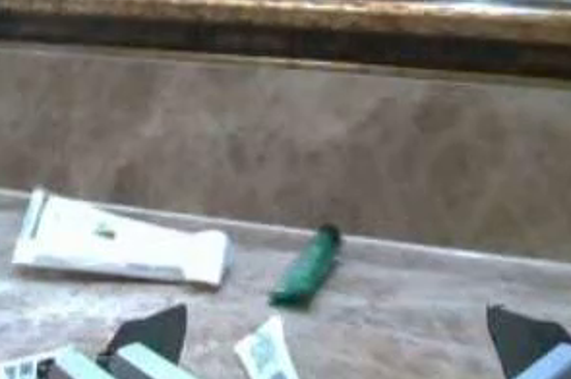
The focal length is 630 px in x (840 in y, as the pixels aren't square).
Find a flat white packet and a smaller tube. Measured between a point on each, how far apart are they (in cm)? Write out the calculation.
Flat white packet: at (122, 238), depth ≈ 52.7 cm
Smaller tube: at (268, 362), depth ≈ 39.2 cm
Difference in the image plane ≈ 13.4 cm
Depth difference = 52.7 − 39.2 = 13.5 cm
Distance = √(difference in the image plane² + depth difference²) = √(13.4² + 13.5²) = 19.0 cm
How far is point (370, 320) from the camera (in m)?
0.478
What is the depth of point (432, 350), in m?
0.444
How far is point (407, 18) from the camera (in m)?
0.573
